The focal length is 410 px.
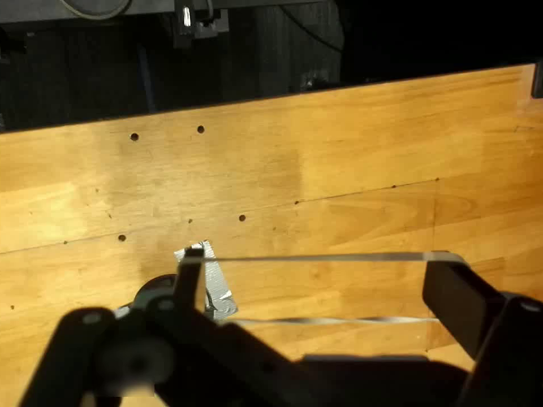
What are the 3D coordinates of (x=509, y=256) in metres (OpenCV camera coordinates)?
(0.380, 0.086, 0.700)

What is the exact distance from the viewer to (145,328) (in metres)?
0.108

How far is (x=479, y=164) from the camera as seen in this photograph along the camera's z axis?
2.044ft

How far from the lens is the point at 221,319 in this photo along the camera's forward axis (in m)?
0.601

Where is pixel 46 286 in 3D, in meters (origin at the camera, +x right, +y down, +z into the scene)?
(-0.293, 0.108, 0.519)

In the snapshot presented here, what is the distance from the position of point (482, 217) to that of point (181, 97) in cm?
96.7

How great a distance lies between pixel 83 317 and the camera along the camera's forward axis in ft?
0.335

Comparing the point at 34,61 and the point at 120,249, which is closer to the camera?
the point at 120,249

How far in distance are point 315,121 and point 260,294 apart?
25.8 centimetres

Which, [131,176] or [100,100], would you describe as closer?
[131,176]

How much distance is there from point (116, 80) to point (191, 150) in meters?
0.888

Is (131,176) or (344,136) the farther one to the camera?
(344,136)

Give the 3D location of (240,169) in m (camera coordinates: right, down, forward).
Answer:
(-0.040, -0.043, 0.533)

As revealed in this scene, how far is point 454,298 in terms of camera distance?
144 millimetres

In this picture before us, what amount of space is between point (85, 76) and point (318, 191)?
97.5cm

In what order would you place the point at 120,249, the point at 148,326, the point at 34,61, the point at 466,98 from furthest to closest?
the point at 34,61
the point at 466,98
the point at 120,249
the point at 148,326

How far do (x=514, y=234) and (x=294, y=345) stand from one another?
15.24 inches

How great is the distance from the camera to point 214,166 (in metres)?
0.523

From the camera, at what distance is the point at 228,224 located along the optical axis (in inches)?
21.89

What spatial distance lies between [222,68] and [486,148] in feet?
2.988

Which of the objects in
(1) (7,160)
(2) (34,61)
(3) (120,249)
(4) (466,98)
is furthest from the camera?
(2) (34,61)

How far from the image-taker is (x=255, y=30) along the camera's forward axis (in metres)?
1.305

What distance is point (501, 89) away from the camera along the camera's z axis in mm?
590
